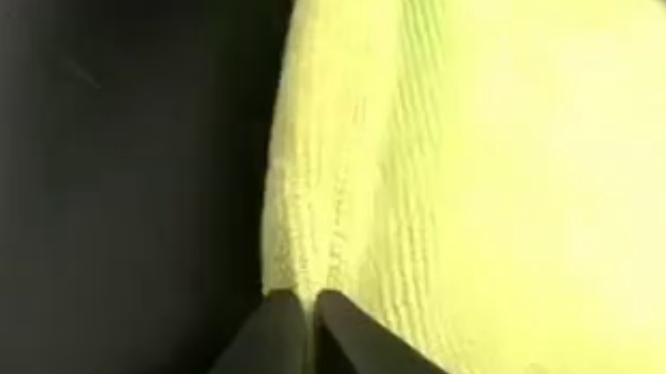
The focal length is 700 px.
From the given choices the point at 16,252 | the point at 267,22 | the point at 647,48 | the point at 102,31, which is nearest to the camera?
the point at 16,252

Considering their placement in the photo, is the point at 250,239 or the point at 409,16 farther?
the point at 409,16

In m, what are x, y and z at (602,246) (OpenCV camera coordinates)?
(0.062, 0.014, 0.172)

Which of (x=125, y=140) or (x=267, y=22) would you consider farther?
(x=267, y=22)

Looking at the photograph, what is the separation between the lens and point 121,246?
0.346ft

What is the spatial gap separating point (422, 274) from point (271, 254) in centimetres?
3.4

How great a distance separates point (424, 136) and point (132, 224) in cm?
6.7

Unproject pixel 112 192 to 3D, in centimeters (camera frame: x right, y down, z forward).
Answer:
(-3.6, 0.1, 10.8)

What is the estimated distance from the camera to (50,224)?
0.100 metres

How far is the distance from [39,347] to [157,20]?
6.5 cm

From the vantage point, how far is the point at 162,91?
122 mm

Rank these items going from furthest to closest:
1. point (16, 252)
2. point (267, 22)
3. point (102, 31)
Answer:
point (267, 22) > point (102, 31) > point (16, 252)

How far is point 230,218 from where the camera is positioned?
0.393 ft

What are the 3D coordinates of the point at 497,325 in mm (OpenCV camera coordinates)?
(32, 28, 143)

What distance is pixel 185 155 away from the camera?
0.391 feet

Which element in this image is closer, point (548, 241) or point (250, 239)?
point (250, 239)

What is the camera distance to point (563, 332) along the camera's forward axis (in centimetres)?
15.3

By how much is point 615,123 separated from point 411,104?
0.073 meters

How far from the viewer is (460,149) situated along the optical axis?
0.155 meters

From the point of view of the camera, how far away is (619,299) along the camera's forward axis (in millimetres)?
168

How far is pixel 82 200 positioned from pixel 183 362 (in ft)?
0.097

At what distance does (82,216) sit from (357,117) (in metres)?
0.058

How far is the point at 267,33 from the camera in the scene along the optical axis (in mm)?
143
